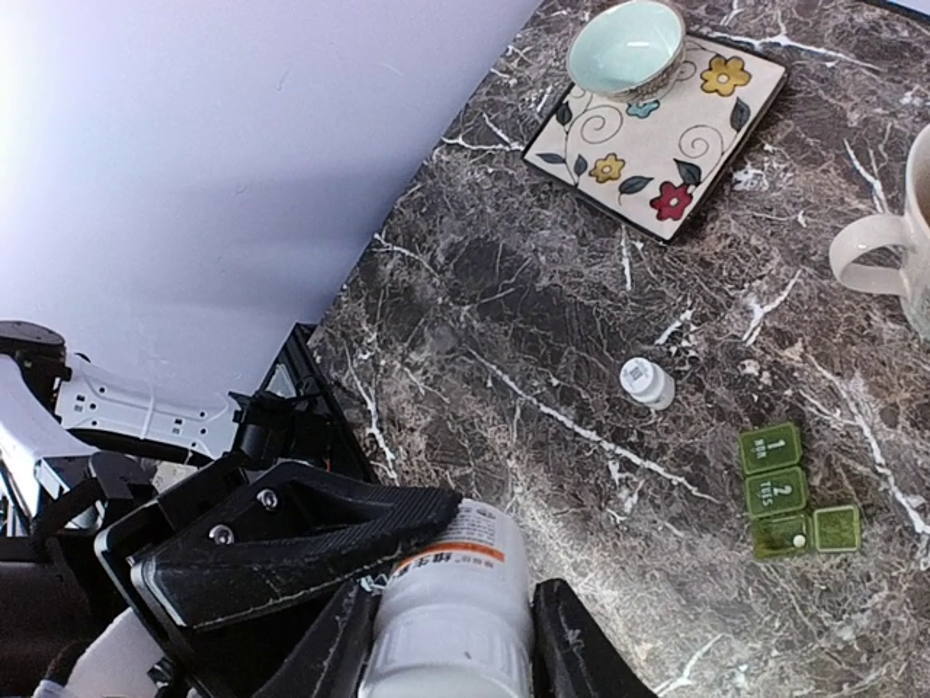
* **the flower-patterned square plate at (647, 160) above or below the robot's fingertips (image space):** above
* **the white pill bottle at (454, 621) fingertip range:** 2 centimetres
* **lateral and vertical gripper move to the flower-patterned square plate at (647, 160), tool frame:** 17 centimetres to the right / 7 centimetres up
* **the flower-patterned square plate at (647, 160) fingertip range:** 42 centimetres
